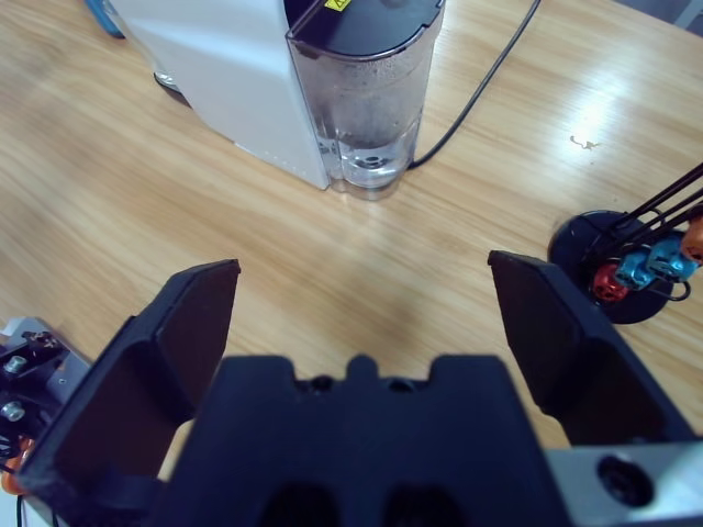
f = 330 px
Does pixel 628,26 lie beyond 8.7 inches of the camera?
yes

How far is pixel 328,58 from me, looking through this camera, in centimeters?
approximately 18.9 centimeters

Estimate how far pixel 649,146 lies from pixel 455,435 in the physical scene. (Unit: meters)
approximately 0.448 meters

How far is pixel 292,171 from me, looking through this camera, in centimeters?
approximately 35.1 centimeters

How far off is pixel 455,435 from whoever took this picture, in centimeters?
approximately 4.6 centimeters

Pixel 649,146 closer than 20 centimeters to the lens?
no

